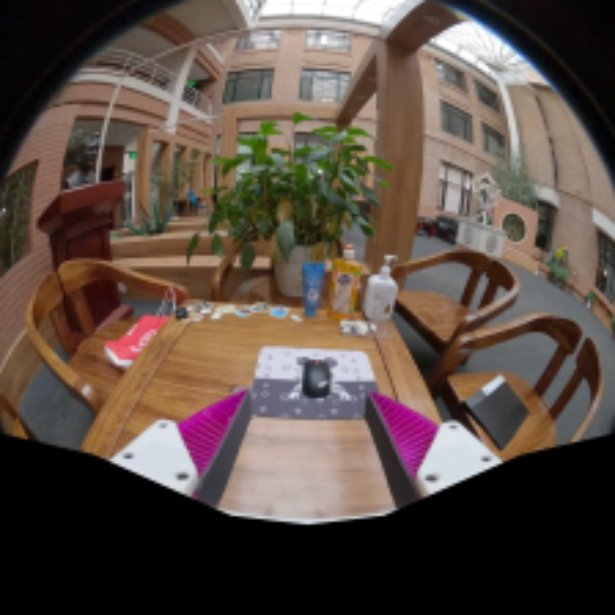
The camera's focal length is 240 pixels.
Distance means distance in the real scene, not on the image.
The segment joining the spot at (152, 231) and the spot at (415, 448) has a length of 332 centimetres.
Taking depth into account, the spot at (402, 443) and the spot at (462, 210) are 866 centimetres apart.
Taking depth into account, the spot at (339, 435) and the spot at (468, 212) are 865 centimetres apart.
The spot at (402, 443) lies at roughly 10 centimetres from the camera.
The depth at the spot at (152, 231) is 250 centimetres.
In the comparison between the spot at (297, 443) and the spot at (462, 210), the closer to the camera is the spot at (297, 443).
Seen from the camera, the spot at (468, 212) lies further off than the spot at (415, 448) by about 619 centimetres.
